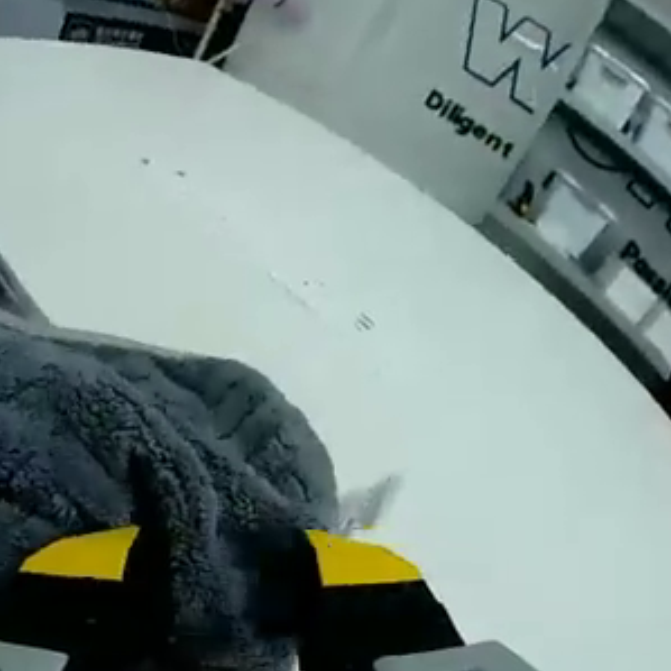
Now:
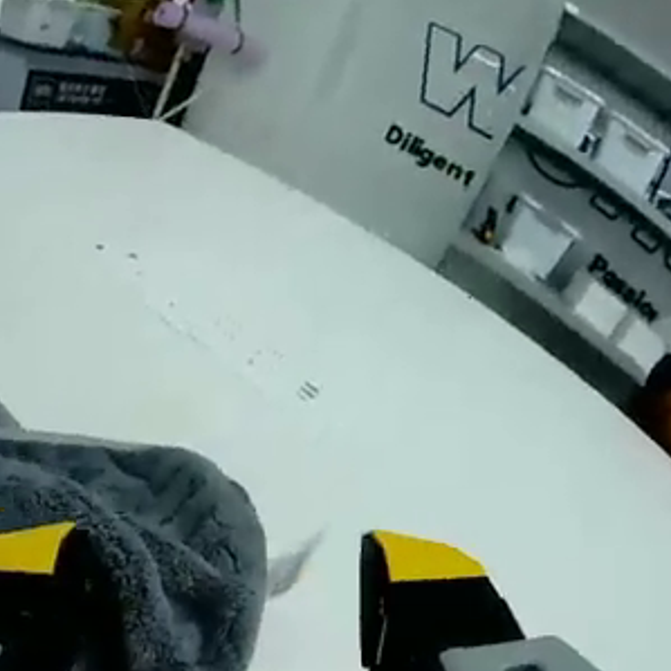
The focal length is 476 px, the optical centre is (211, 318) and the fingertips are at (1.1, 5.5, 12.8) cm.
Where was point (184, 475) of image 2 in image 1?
[241, 390]
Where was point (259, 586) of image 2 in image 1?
[331, 521]
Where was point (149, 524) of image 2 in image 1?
[205, 437]
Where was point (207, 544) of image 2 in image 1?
[271, 468]
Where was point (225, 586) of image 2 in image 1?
[294, 519]
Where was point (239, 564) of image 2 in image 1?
[309, 492]
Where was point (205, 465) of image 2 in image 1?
[263, 382]
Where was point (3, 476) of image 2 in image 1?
[36, 364]
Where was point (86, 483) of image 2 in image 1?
[134, 385]
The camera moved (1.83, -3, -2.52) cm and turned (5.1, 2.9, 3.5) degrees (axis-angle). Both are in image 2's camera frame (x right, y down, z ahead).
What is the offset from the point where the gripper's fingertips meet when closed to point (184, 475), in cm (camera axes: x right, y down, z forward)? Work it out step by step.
Match in image 1: (241, 390)
Lens distortion: too large to triangulate
Depth by eye ≈ 22.2 cm
Right of the camera ≈ -1.3 cm
Down from the camera ≈ 7.7 cm
From the fingertips = (right, down, depth) - fingertips = (-1.3, 7.7, 22.2) - (1.1, 5.5, 12.8) = (-2.4, 2.2, 9.4) cm
Between the fingers? no
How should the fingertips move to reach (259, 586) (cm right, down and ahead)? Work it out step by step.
Match in image 1: (331, 521)
Lens distortion: large, but it has little effect on this depth
Corrected for the turn = (331, 521) rotated by (-5.1, -2.9, -3.5) degrees = (324, 563)
Shift in x = 324 - 259 = 65 px
Pixels from centre = 324 - 211 = 113 px
Depth = (focal length · move right - pixels from centre · move ahead) / shift = (476 · 1.83 - 113 · (-2.52)) / 65 = (871.08 - (-284.76)) / 65 = 1155.84 / 65 = 17.8 cm
Right of the camera ≈ 2.0 cm
Down from the camera ≈ 11.4 cm
From the fingertips = (right, down, depth) - fingertips = (2.0, 11.4, 17.8) - (1.1, 5.5, 12.8) = (0.9, 5.9, 5.0) cm
Between the fingers? no
